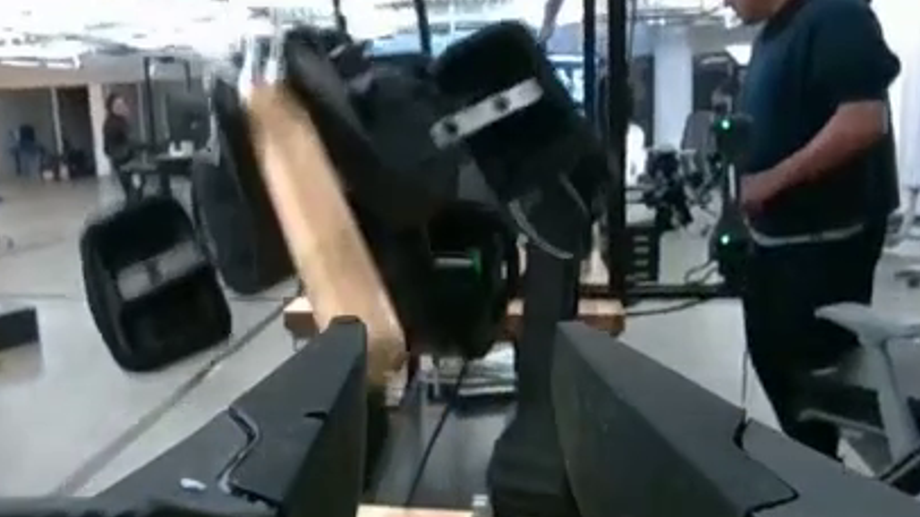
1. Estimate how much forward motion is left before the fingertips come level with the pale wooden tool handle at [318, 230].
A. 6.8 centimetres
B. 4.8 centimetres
A
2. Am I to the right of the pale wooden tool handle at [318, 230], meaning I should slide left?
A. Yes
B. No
A
